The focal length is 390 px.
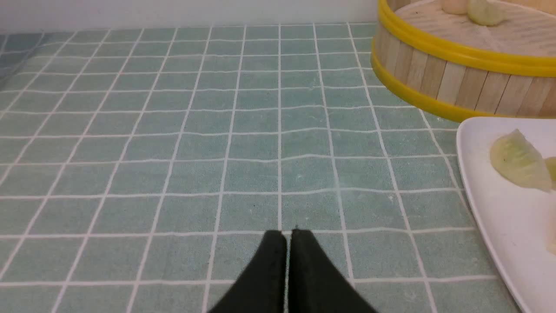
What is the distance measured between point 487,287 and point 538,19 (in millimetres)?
390

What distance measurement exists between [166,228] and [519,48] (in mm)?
414

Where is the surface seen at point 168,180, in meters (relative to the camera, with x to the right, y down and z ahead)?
(-0.094, 0.016, 0.331)

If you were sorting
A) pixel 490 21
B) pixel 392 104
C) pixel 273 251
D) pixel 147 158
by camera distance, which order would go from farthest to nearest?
pixel 490 21
pixel 392 104
pixel 147 158
pixel 273 251

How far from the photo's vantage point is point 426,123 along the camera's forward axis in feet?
1.25

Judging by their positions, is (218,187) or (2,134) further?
(2,134)

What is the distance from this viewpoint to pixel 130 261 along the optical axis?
0.897 feet

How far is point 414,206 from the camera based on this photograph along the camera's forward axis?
30.6 cm

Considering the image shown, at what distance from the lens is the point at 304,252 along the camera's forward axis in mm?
98

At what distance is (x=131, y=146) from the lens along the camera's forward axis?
1.198ft

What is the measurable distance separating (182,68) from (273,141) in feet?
0.58

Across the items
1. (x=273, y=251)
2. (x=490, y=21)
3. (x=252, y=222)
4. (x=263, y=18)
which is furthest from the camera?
(x=263, y=18)

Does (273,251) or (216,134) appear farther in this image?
(216,134)

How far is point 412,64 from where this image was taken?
386mm

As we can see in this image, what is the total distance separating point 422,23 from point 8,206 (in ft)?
1.55

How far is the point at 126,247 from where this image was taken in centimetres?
28.1

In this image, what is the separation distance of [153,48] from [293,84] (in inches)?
7.98

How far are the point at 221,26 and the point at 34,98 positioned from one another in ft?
0.84

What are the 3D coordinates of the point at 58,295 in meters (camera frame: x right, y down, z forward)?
(-0.143, 0.087, 0.255)

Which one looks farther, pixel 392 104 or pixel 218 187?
pixel 392 104

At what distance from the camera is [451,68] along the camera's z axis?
0.36 meters

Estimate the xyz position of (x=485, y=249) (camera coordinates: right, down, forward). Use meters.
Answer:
(0.142, 0.061, 0.271)

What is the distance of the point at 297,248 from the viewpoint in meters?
0.10
